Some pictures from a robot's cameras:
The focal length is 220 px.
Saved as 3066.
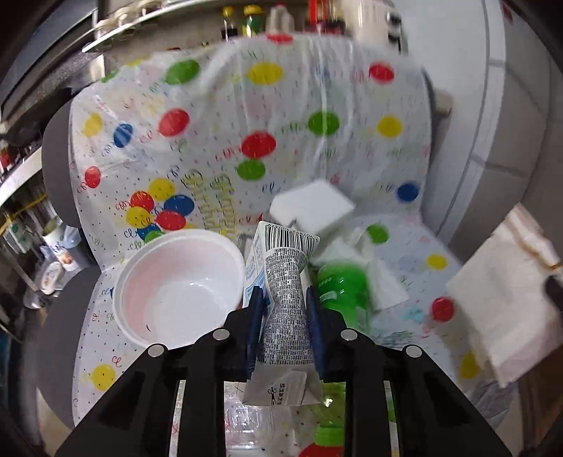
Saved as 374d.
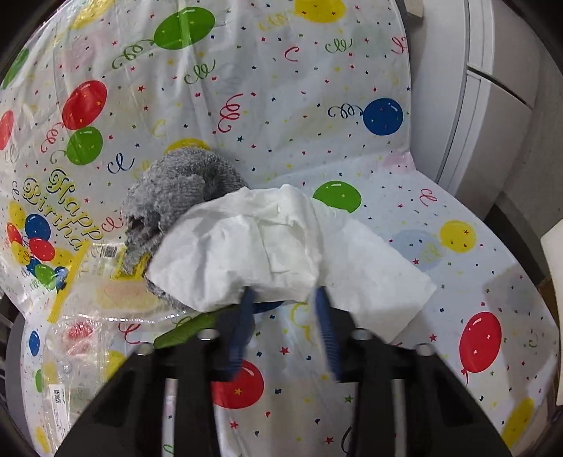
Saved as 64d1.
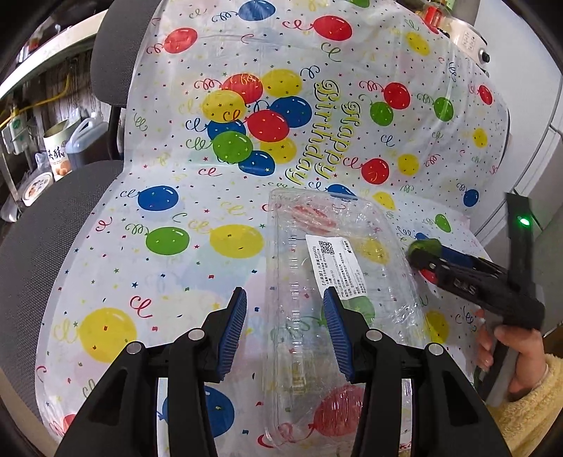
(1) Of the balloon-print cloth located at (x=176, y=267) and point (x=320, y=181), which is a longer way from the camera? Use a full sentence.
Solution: Depth comparison of the balloon-print cloth located at (x=176, y=267) and point (x=320, y=181): the farther is point (x=320, y=181).
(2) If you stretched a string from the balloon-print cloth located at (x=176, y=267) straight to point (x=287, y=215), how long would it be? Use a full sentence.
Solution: The distance separating the balloon-print cloth located at (x=176, y=267) and point (x=287, y=215) is roughly 12.6 centimeters.
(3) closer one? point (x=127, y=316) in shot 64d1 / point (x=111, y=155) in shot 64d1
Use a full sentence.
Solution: Between point (x=127, y=316) in shot 64d1 and point (x=111, y=155) in shot 64d1, the one more in the foreground is point (x=127, y=316) in shot 64d1.
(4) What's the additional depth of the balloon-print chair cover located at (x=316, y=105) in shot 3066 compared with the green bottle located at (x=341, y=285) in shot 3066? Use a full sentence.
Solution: Behind the green bottle located at (x=341, y=285) in shot 3066, at a greater camera distance, sits the balloon-print chair cover located at (x=316, y=105) in shot 3066, by 4.8 centimeters.
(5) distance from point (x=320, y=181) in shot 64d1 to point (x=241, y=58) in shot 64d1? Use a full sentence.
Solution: A straight line from point (x=320, y=181) in shot 64d1 to point (x=241, y=58) in shot 64d1 would be 20.4 centimeters long.
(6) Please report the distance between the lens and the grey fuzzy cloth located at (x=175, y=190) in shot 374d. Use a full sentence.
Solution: By my estimate, the grey fuzzy cloth located at (x=175, y=190) in shot 374d is 13.4 centimeters from the camera.
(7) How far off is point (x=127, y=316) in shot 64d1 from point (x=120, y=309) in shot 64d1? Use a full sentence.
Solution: Measured in 3D, the distance from point (x=120, y=309) in shot 64d1 to point (x=127, y=316) in shot 64d1 is 0.9 centimeters.
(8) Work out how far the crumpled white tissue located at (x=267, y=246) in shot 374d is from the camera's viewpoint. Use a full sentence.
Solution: The camera is separated from the crumpled white tissue located at (x=267, y=246) in shot 374d by 13.2 centimeters.
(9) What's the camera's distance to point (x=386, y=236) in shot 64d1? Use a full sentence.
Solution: Looking through the camera, point (x=386, y=236) in shot 64d1 is about 25.2 centimeters away.
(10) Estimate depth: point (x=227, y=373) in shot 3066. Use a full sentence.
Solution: The distance between the lens and point (x=227, y=373) in shot 3066 is 6.1 centimeters.
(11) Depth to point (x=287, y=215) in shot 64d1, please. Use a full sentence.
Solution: Looking through the camera, point (x=287, y=215) in shot 64d1 is about 23.3 centimeters away.
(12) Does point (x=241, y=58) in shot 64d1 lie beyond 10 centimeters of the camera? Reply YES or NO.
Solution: YES
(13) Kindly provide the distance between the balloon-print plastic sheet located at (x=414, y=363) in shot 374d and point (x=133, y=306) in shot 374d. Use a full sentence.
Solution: Measured point to point, the balloon-print plastic sheet located at (x=414, y=363) in shot 374d and point (x=133, y=306) in shot 374d are 20.0 centimeters apart.
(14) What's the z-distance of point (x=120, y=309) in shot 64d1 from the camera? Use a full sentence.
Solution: The range from the camera to point (x=120, y=309) in shot 64d1 is 12.5 centimeters.
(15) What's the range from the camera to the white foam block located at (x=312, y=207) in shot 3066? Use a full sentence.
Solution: From where the picture was taken, the white foam block located at (x=312, y=207) in shot 3066 is about 27.4 centimeters away.
